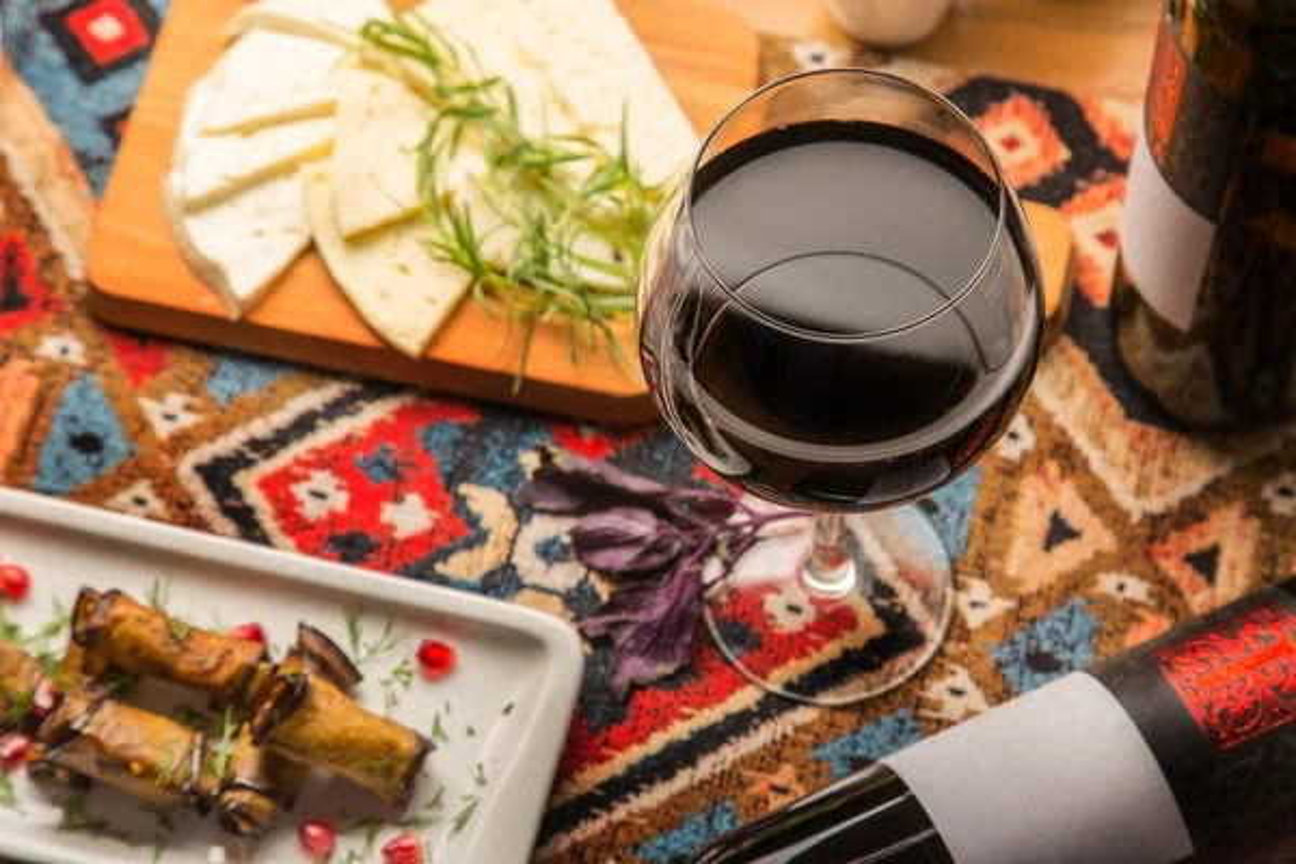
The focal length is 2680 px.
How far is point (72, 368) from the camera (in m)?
0.90
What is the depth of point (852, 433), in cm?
67.6
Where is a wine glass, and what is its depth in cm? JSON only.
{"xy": [839, 359], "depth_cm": 66.1}
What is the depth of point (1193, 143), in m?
0.75
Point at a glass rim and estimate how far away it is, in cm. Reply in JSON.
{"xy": [852, 335], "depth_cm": 65.0}
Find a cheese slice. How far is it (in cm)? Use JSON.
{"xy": [238, 232], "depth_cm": 89.1}
